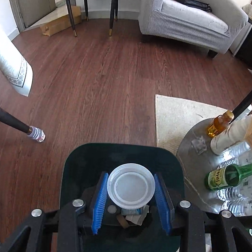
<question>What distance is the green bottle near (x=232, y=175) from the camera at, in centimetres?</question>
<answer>28.8 centimetres.</answer>
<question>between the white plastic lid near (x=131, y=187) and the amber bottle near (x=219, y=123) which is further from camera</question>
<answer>The amber bottle.</answer>
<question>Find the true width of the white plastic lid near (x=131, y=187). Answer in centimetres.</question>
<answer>4.0 centimetres.</answer>
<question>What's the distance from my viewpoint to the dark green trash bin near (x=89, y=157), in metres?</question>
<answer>0.275 metres.</answer>
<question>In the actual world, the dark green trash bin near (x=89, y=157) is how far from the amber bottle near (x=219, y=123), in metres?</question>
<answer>0.391 metres.</answer>
